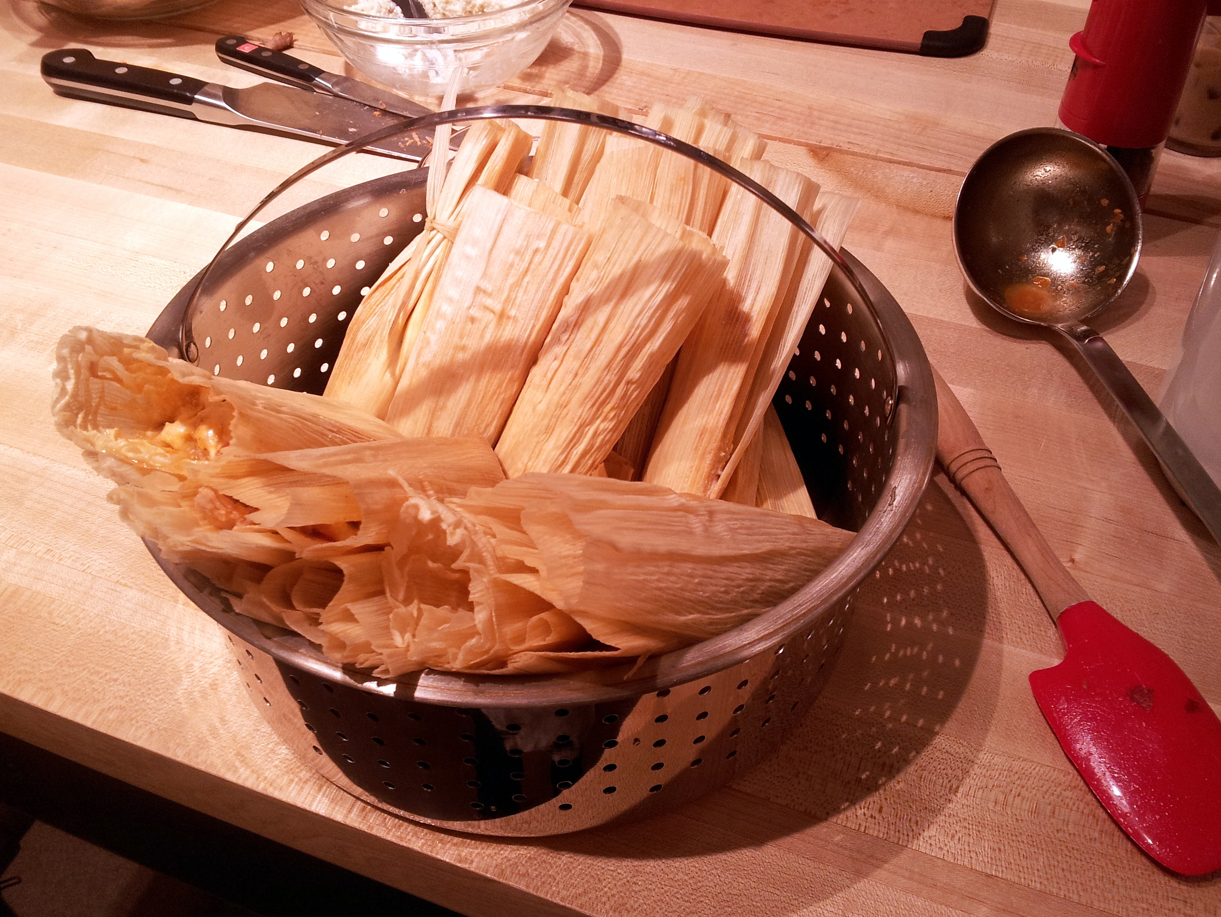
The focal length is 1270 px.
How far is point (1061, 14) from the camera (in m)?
0.858
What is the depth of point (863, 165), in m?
0.738
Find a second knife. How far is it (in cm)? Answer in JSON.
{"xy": [228, 103], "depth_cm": 76.0}
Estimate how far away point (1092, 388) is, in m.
0.608
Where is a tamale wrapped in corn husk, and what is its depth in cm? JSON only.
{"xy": [649, 554], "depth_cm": 38.5}
